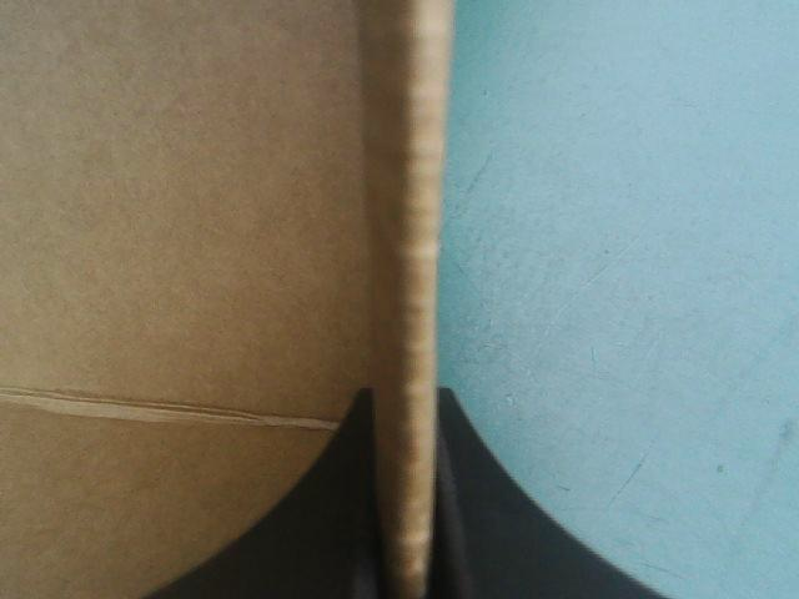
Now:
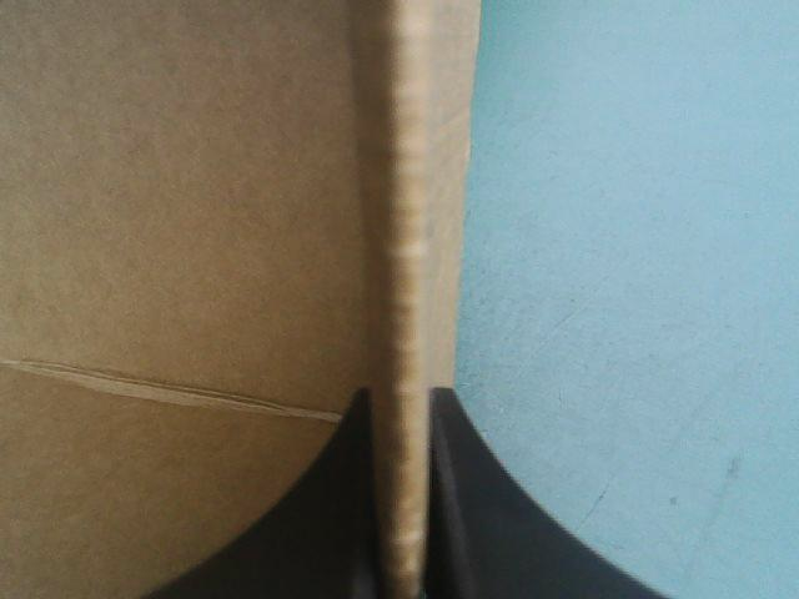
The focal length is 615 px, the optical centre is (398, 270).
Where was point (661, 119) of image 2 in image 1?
[706, 45]
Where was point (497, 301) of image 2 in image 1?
[522, 254]
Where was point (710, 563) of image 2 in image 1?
[761, 535]
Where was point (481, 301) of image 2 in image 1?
[504, 254]
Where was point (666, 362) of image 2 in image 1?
[711, 317]
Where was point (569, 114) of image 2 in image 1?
[602, 42]
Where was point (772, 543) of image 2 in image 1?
out of view
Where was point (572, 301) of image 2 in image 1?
[606, 252]
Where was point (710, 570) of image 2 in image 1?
[761, 543]
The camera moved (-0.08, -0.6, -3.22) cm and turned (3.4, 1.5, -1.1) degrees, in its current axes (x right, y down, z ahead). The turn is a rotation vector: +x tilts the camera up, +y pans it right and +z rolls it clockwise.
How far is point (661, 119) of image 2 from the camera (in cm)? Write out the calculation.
In image 1: (706, 45)
Lens distortion: small
With the camera's turn undone = (706, 45) rotated by (-3.4, -1.5, 1.1) degrees = (684, 94)
Disparity in y = 94 - 119 = -25 px
Pixels from centre = 94 - 270 = -176 px
Depth = (focal length * move down - pixels from centre * move ahead) / disparity = (615 * (-0.6) - (-176) * (-3.22)) / (-25) = (-369 - 566.72) / (-25) = -935.72 / (-25) = 37.4 cm
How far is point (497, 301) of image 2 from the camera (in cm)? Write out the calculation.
In image 1: (522, 254)
Lens distortion: small
With the camera's turn undone = (522, 254) rotated by (-3.4, -1.5, 1.1) degrees = (505, 293)
Disparity in x = 505 - 497 = 8 px, too small to triangulate
Depth by eye ≈ 35.4 cm
